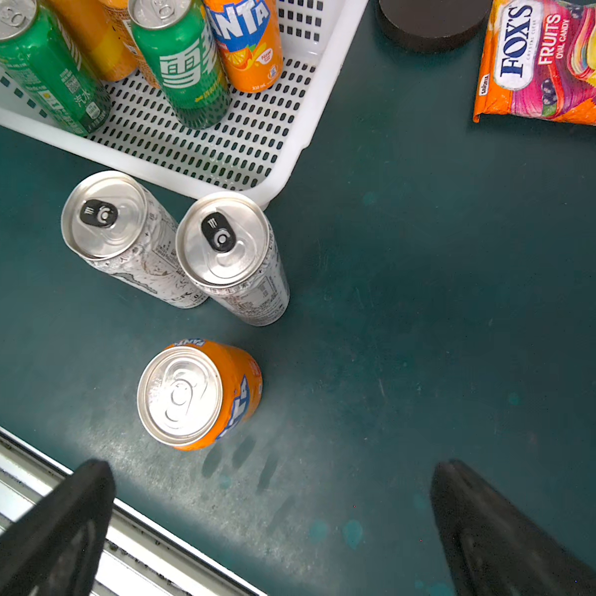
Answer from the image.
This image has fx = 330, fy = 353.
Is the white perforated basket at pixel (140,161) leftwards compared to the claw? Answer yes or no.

Yes

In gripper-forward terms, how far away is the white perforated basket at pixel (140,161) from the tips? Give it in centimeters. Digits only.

20.5

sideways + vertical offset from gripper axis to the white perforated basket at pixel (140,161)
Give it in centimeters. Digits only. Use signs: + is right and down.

-9.7, -5.8

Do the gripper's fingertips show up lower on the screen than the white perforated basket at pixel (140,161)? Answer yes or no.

Yes

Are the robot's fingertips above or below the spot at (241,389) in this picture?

Below

